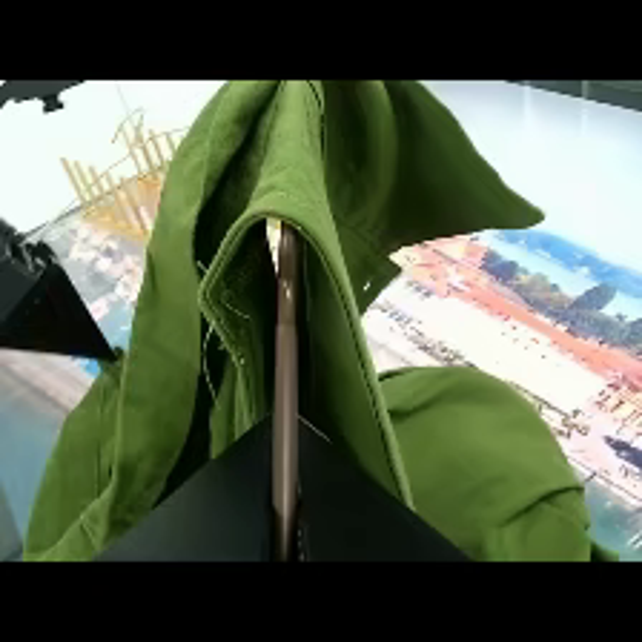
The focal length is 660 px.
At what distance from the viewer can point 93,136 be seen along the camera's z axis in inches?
45.03

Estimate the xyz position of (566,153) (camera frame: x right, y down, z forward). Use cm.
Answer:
(36.8, -26.1, 84.5)

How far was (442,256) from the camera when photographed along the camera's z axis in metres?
0.74

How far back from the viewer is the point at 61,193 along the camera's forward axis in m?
1.12

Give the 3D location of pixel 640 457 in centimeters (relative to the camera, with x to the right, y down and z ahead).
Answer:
(26.4, 7.3, 48.2)

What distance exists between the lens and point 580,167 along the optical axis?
31.91 inches

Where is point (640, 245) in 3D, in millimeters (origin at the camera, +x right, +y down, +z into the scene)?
(365, -113, 667)

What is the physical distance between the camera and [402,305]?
685 mm

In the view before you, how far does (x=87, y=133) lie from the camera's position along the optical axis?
1144mm

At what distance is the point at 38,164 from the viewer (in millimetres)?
1121

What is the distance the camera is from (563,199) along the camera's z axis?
2.513 feet

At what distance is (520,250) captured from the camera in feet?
2.33
